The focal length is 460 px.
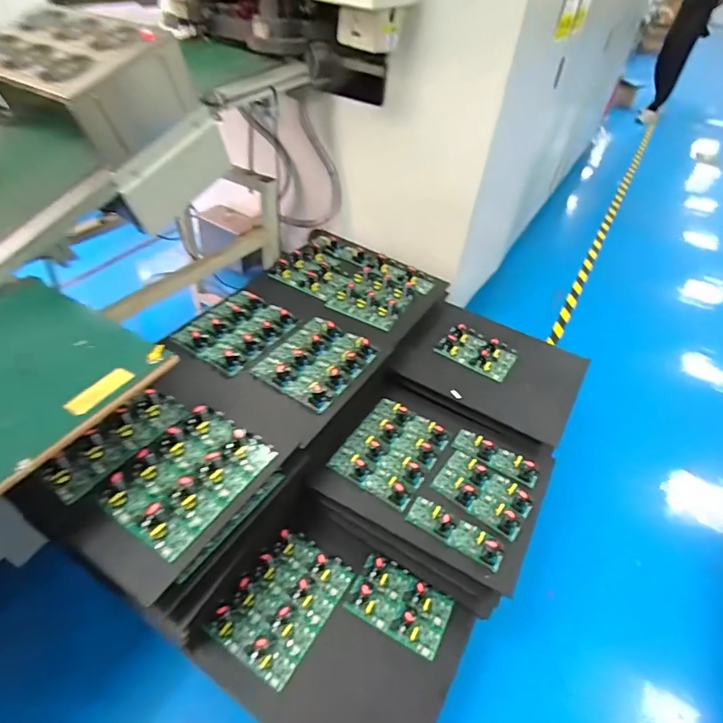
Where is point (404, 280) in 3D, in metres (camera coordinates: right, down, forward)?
(0.135, -0.256, 1.466)

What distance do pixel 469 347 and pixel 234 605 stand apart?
92.7 centimetres

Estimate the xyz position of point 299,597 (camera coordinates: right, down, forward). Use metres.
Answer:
(-0.139, 0.532, 1.042)

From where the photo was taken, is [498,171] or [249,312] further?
[498,171]

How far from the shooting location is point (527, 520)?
1.08m

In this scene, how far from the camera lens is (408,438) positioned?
4.009ft

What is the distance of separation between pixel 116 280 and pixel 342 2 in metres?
1.41

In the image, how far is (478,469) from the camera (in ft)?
3.71

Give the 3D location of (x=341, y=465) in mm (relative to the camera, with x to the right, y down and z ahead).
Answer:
(-50, 259, 1146)

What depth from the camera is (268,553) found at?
110.6 cm

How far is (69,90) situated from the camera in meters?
0.90

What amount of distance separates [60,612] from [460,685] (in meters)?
1.39

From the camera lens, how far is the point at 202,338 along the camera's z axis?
1.19 meters

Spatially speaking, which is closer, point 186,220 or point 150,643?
point 150,643

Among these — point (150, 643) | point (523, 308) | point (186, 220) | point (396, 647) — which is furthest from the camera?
point (523, 308)

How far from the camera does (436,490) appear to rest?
3.629 ft

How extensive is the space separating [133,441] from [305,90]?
1.27m

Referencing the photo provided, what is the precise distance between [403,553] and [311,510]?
9.61 inches

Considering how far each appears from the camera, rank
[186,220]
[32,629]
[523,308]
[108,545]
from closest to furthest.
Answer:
1. [108,545]
2. [32,629]
3. [186,220]
4. [523,308]

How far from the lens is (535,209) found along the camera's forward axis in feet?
8.36

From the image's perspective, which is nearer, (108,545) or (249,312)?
(108,545)

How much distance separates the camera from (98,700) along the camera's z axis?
1256mm

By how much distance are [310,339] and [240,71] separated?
833 millimetres
